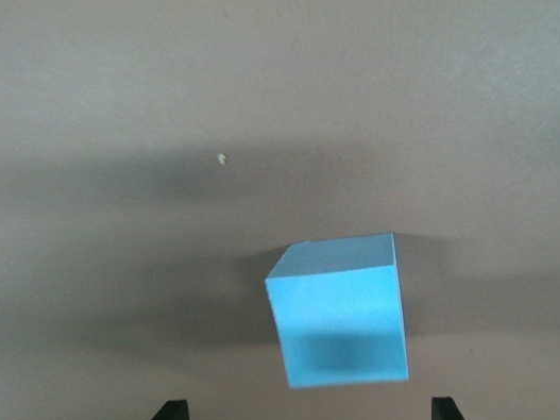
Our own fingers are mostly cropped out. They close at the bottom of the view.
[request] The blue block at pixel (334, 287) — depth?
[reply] 18 cm.
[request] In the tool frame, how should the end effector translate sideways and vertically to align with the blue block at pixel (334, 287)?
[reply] 1 cm to the right, then 4 cm up.
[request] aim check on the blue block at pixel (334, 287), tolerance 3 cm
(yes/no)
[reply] No.
